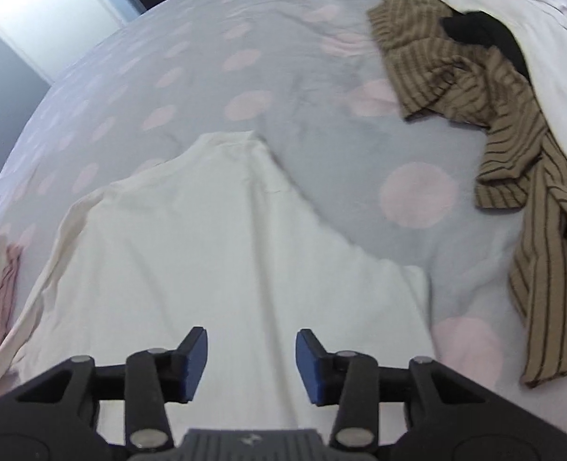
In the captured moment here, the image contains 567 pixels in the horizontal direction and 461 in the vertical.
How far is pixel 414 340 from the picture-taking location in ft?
0.824

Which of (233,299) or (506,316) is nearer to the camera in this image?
(506,316)

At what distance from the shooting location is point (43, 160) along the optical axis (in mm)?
769

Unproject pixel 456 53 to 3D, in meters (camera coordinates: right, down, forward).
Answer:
(0.186, -0.189, 0.307)

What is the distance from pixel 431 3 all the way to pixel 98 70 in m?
1.043

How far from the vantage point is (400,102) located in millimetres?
365

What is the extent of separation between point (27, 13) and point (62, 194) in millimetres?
2210

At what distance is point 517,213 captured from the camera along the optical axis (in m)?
0.262

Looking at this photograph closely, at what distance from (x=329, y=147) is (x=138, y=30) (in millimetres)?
1059

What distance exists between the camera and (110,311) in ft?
1.258

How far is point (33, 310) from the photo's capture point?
1.458ft

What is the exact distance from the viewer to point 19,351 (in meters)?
0.415

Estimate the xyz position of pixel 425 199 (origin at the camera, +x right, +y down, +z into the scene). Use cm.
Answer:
(13.2, -3.0, 30.9)

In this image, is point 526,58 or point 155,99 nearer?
point 526,58

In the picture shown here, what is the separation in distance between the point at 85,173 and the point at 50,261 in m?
0.204

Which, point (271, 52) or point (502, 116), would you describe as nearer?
point (502, 116)

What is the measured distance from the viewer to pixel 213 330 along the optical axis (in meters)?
0.321
